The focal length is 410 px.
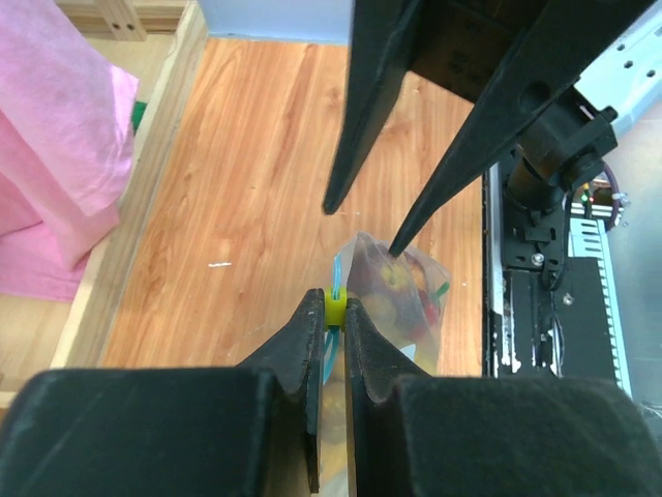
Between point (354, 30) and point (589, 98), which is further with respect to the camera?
point (589, 98)

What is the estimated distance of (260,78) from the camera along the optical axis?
1.927ft

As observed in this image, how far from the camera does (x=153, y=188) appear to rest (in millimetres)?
503

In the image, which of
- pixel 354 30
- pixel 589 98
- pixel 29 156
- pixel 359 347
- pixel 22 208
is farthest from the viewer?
pixel 22 208

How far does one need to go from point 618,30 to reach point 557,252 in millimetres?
388

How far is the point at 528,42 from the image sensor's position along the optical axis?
0.11 m

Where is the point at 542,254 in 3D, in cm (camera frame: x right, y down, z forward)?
(22.5, 0.2, 44.1)

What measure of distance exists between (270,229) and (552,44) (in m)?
0.40

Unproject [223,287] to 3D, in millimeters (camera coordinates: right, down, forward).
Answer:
(-127, 39, 451)

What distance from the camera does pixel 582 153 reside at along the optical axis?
353mm

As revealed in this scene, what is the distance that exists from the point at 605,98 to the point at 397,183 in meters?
0.23

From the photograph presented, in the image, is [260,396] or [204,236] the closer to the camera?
[260,396]

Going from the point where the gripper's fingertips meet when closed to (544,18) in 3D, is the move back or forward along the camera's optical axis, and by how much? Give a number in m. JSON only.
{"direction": "back", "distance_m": 0.045}

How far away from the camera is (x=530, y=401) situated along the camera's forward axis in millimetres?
33

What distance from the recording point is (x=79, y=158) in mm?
264

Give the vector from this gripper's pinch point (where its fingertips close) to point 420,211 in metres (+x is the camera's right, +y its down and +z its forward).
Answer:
(0.032, -0.033, 0.001)

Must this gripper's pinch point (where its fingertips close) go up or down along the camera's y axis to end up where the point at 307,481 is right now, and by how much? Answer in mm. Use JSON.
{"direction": "down", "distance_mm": 21}

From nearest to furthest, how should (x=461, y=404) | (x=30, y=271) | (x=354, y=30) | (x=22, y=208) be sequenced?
(x=461, y=404), (x=354, y=30), (x=22, y=208), (x=30, y=271)

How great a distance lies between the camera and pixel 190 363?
415 millimetres

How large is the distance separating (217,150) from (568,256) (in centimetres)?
44.7

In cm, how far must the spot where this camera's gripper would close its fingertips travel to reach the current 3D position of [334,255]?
31.3

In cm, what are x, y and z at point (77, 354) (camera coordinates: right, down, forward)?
(-24.9, 9.8, 38.2)

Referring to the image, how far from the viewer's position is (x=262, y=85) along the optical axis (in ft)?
1.91

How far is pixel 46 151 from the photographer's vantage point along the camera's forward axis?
0.25m

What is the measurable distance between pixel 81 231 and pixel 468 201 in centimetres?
41.5

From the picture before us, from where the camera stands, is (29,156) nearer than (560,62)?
No

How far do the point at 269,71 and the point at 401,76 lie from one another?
0.49m
